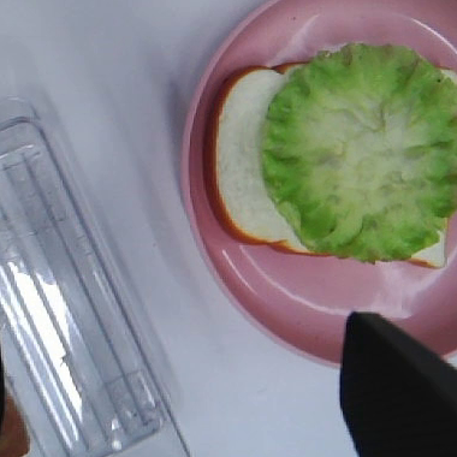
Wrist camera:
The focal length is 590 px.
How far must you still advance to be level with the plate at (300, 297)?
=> roughly 190 millimeters
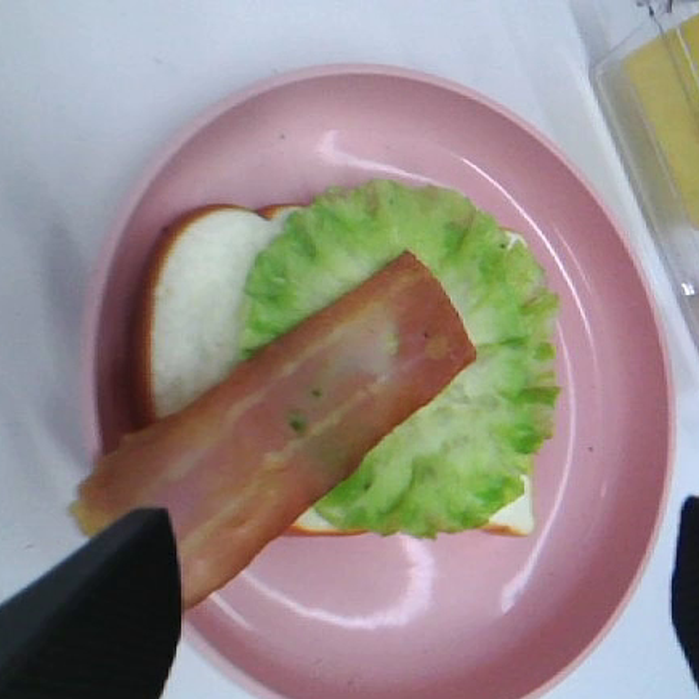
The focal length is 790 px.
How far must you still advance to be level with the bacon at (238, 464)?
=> roughly 82 millimeters
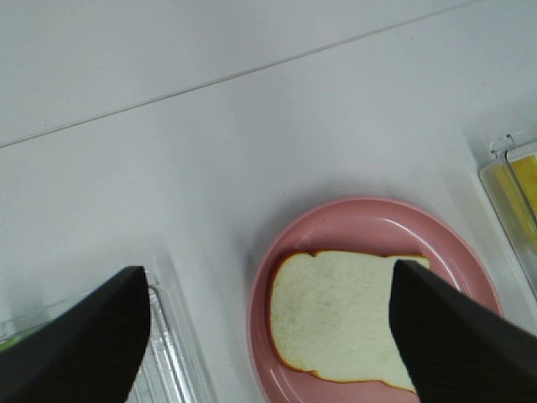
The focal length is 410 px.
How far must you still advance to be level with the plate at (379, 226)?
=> roughly 225 millimeters
